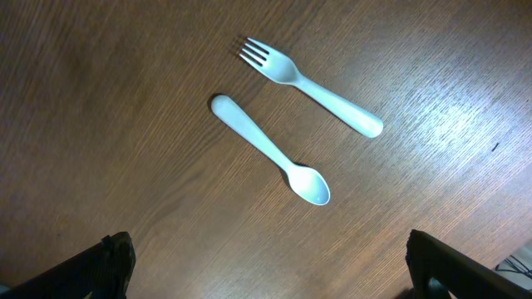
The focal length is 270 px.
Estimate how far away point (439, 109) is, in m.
0.274
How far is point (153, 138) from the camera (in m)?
0.280
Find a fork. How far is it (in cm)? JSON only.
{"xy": [274, 65], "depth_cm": 25.2}
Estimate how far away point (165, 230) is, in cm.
31.8
